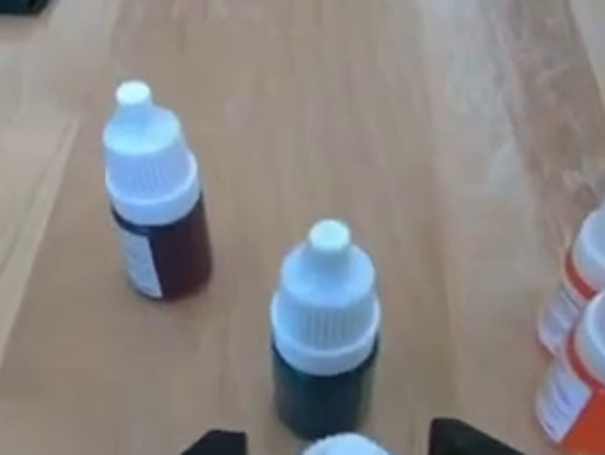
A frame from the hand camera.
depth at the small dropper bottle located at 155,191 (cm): 13.6
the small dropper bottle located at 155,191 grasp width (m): 0.017
